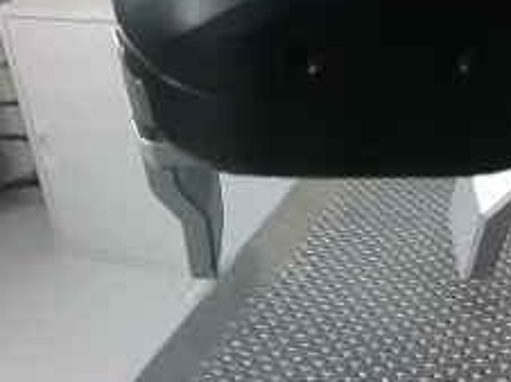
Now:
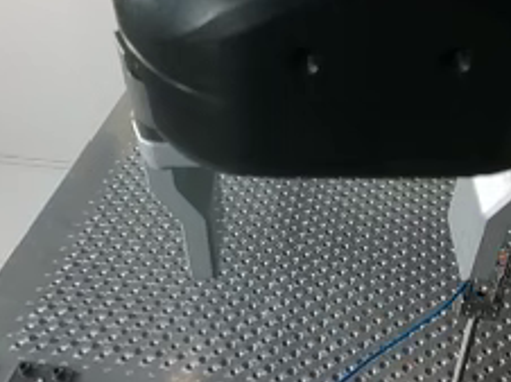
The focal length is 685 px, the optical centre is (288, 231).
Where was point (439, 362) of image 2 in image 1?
out of view
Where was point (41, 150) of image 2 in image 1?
[184, 256]
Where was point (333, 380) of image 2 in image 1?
out of view
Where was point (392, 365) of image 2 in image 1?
out of view
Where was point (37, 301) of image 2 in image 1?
out of view
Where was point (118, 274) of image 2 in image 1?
out of view
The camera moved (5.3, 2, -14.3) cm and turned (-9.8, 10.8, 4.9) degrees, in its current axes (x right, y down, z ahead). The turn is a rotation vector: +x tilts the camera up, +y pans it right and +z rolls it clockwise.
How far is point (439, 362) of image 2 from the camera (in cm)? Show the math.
In image 1: out of view, so can't triangulate
Estimated depth ≈ 61.2 cm
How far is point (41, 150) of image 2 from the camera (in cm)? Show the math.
In image 1: (184, 256)
Lens distortion: small
Corrected for the turn = (184, 256) rotated by (9.8, -10.8, -4.9) degrees = (42, 152)
Parallax in y = 152 - 150 = 2 px, too small to triangulate
Estimated depth ≈ 196.3 cm
